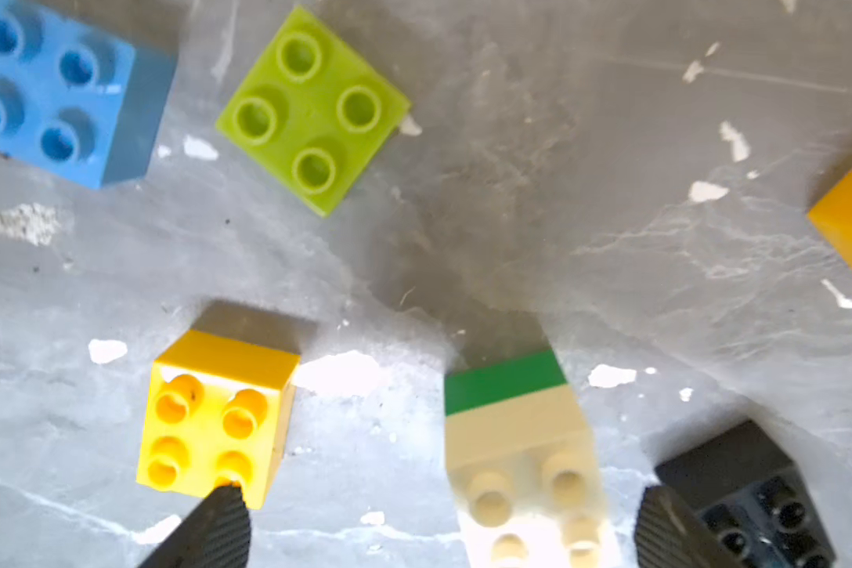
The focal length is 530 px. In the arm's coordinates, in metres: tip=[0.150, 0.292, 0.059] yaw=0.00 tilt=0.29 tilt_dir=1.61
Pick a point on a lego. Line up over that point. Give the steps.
Lego: pixel (311, 110)
Going straight down, the gripper lands at: (438, 428)
Offset right in the picture ~ -0.029 m
Offset up in the picture ~ 0.067 m
Picture right, in the arm's axes = (cos(yaw), sin(yaw)) = (cos(0.00), sin(0.00)) = (1.000, 0.000)
Picture up, in the arm's axes = (-sin(yaw), cos(yaw)) = (0.000, 1.000)
Move = offset right * picture right + offset up * picture up = -0.029 * (1.000, 0.000) + 0.067 * (0.000, 1.000) = (-0.029, 0.067) m
Target = tip + move = (0.150, 0.292) + (-0.029, 0.067) = (0.121, 0.359) m
Distance to move = sqrt((-0.029)**2 + 0.067**2) = 0.073 m
Lined up already (within 0.02 m)? 0.073 >= 0.02, so no
